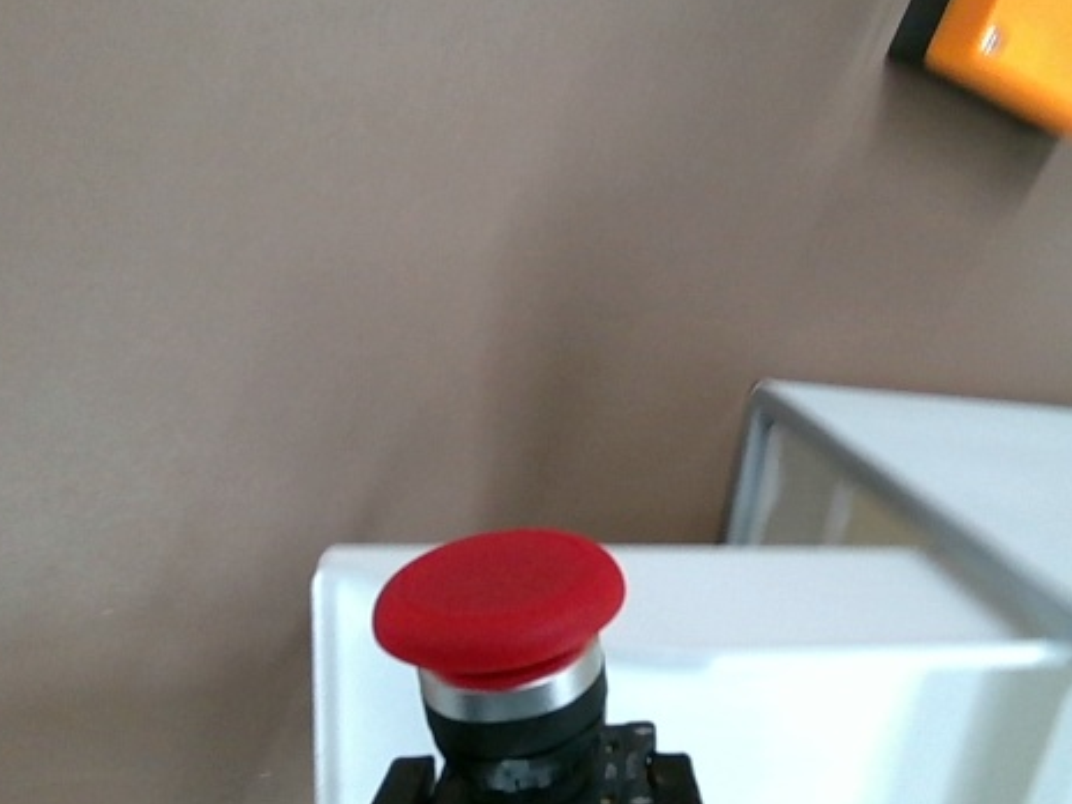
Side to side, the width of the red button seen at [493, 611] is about 3.9 cm.
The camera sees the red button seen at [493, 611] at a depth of 13.5 cm.
